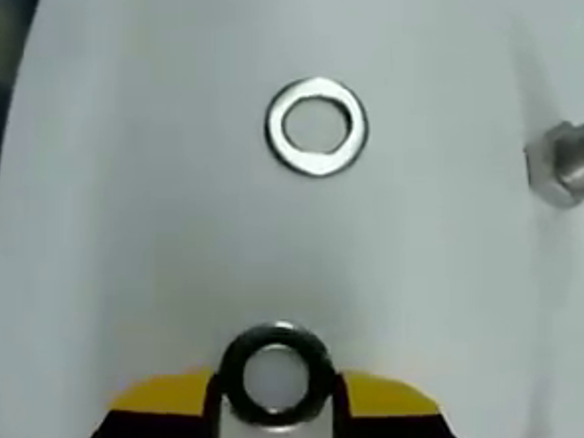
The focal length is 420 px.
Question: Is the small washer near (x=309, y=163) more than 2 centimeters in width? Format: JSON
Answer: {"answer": true}

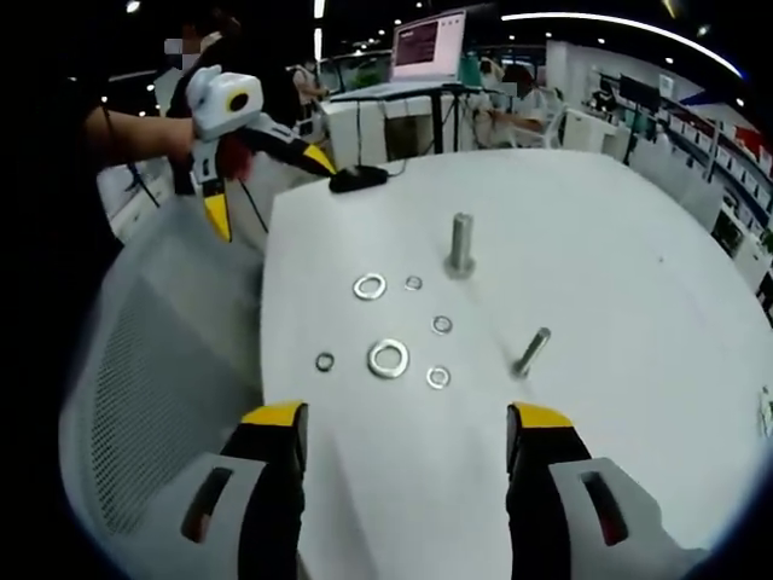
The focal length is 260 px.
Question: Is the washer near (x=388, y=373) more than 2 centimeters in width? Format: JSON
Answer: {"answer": true}

